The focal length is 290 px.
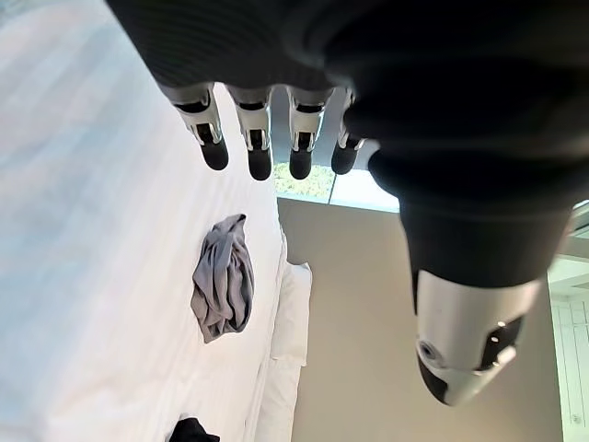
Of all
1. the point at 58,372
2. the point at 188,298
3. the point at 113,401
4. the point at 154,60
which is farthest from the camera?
the point at 188,298

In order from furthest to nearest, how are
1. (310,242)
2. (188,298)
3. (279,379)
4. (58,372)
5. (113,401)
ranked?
(310,242), (279,379), (188,298), (113,401), (58,372)

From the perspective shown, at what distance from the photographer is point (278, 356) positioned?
1.413 metres

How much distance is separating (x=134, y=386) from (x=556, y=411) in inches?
83.23

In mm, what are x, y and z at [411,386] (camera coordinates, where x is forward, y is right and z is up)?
(1521, 589, -785)

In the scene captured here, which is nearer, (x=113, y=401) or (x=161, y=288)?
(x=113, y=401)

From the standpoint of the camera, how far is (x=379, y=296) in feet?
5.414

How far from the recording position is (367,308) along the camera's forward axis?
5.331 feet

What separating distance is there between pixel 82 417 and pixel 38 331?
0.086 m

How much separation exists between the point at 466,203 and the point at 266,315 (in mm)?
1168

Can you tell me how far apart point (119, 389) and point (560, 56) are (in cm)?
38.1

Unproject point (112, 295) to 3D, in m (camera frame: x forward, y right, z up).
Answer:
(0.266, -0.173, -0.053)

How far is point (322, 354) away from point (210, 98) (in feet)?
5.155

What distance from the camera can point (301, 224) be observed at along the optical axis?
174.3 cm

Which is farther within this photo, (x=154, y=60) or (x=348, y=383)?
(x=348, y=383)

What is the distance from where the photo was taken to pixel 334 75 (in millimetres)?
63

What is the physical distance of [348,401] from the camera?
4.828 ft

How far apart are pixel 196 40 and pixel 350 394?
167.6 cm

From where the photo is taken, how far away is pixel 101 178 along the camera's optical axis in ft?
0.810

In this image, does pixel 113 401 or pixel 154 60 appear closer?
pixel 154 60

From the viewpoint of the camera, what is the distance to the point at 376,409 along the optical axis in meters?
1.474

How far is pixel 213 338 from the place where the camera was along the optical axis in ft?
1.700

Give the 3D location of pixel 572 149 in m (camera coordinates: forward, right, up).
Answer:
(0.052, 0.050, 0.016)
